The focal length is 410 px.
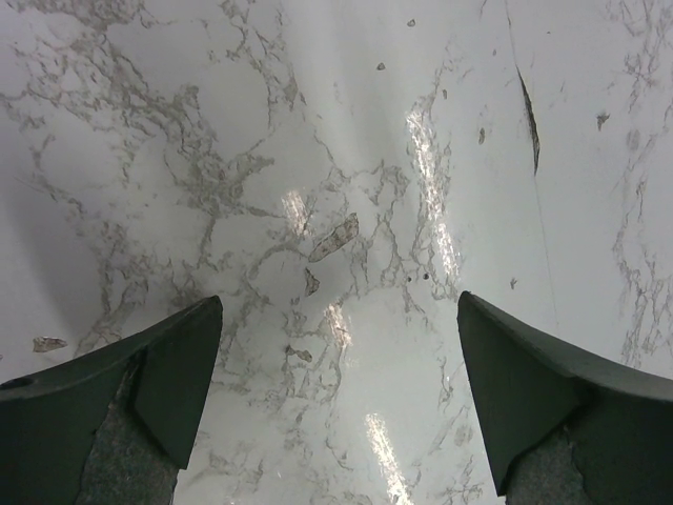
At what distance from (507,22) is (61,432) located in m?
0.216

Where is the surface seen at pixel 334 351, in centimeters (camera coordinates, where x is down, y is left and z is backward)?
(4.2, 0.3, -17.8)

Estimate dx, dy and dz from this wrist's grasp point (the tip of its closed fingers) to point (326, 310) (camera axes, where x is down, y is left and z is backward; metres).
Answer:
(0.005, 0.005, -0.024)

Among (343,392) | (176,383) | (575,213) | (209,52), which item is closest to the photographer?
(176,383)

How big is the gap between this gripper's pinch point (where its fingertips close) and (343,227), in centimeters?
3.6

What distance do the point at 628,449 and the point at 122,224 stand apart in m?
0.143

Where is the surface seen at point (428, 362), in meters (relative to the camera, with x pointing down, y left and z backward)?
(0.053, -0.042, -0.201)

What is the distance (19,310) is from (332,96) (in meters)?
0.129

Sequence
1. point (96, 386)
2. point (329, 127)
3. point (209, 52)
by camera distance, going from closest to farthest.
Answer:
1. point (96, 386)
2. point (209, 52)
3. point (329, 127)

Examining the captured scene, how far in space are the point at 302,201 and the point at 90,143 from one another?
72 mm

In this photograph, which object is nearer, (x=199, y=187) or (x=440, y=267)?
(x=199, y=187)

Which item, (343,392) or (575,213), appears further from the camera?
(575,213)

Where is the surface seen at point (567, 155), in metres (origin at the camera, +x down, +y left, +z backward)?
(-0.052, -0.119, -0.216)

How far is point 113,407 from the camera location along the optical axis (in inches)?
3.13

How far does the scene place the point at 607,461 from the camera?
6.6cm

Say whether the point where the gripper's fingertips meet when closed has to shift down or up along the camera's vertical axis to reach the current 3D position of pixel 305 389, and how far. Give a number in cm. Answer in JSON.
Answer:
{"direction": "down", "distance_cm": 3.9}

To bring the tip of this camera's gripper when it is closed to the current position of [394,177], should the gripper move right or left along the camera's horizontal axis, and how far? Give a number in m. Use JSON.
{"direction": "right", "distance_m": 0.024}

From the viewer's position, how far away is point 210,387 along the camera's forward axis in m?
0.158

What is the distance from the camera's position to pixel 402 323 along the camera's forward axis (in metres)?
0.190

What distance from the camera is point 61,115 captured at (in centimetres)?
12.3

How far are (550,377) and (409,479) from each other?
0.512ft

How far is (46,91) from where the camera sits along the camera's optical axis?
12.1 cm

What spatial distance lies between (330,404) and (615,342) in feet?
0.659

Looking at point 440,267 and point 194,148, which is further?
point 440,267

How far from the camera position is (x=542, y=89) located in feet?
0.659

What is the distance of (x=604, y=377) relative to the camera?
2.98 inches

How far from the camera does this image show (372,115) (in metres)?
0.166
